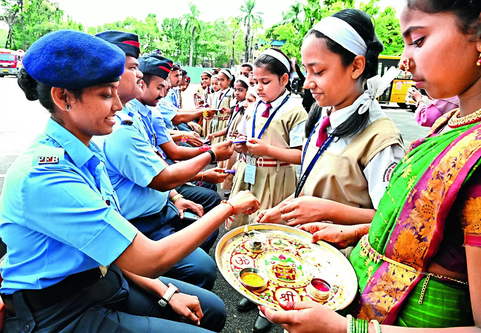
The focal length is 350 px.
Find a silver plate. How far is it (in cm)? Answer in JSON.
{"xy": [287, 266], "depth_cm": 80.1}
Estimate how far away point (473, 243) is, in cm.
49.0
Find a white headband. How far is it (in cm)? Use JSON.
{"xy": [342, 34], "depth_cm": 85.4}
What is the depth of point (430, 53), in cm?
53.8
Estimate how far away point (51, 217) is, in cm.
67.0
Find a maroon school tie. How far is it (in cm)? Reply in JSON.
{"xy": [323, 130], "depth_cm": 94.6}
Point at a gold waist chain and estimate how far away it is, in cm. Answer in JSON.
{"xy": [380, 256], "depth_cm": 63.8}
